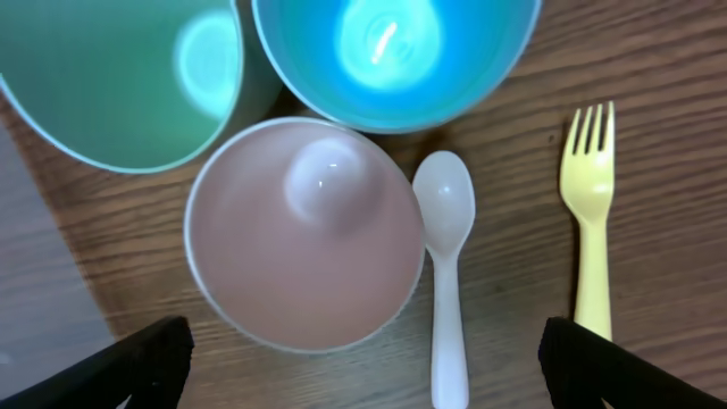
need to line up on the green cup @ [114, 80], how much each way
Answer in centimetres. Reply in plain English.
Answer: I'd say 9.2 cm left and 5.6 cm up.
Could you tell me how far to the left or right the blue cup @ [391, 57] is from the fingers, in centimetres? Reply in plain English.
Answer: 1.4 cm right to line up with the blue cup @ [391, 57].
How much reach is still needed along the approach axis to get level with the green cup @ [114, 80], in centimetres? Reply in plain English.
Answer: About 7.1 cm, forward only.
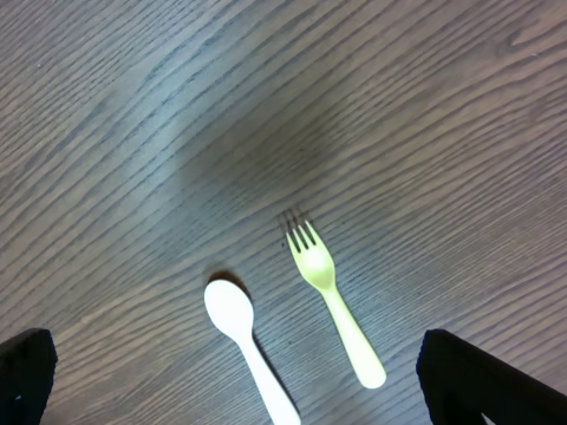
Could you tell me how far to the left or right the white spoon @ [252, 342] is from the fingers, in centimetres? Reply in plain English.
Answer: 1.6 cm right to line up with the white spoon @ [252, 342].
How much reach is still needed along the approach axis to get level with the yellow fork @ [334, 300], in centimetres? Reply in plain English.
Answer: About 16.5 cm, forward only.
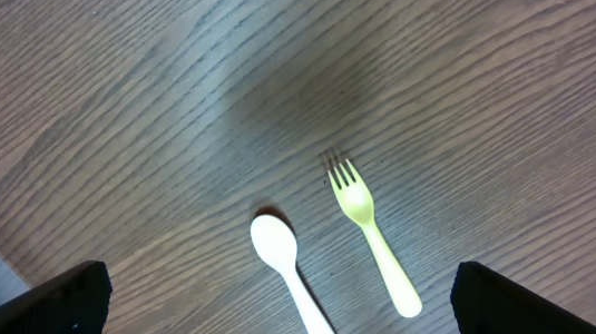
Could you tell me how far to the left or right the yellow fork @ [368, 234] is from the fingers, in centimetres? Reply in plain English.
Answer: 7.4 cm right to line up with the yellow fork @ [368, 234].
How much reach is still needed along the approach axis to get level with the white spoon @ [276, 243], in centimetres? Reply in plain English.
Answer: About 16.3 cm, forward only.
